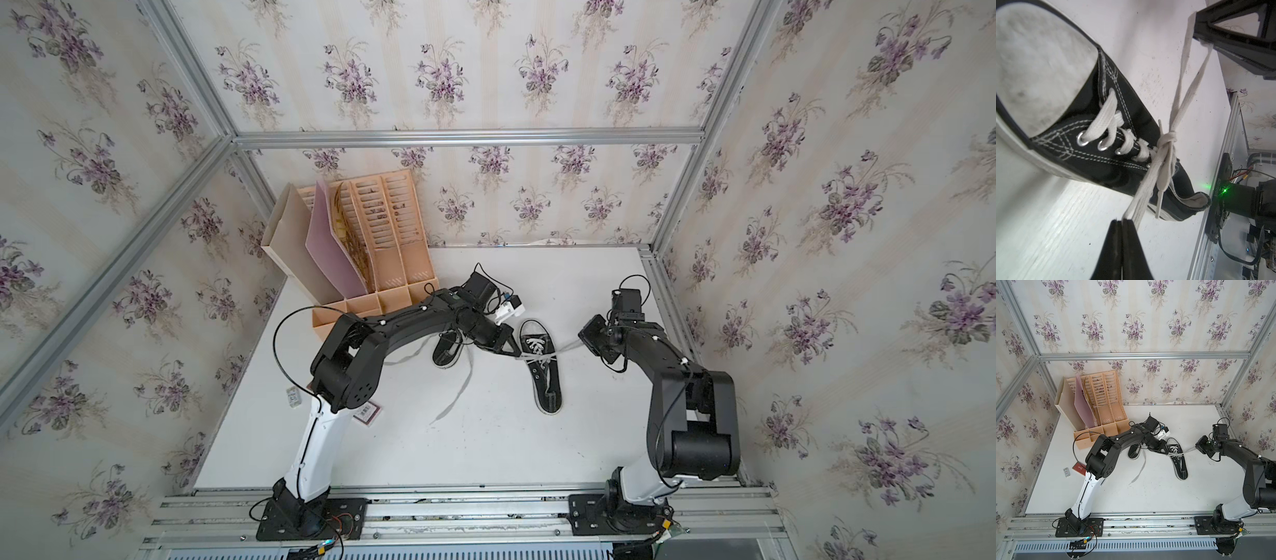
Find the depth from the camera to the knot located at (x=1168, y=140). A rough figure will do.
About 125 millimeters.
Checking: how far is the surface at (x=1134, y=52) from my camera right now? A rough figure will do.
About 172 millimeters.
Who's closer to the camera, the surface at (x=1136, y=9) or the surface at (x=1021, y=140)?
The surface at (x=1021, y=140).
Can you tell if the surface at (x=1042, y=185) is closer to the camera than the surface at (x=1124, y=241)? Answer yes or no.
No.
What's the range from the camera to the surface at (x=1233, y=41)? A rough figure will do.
About 151 millimeters.
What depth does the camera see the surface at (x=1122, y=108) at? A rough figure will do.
About 125 millimeters.
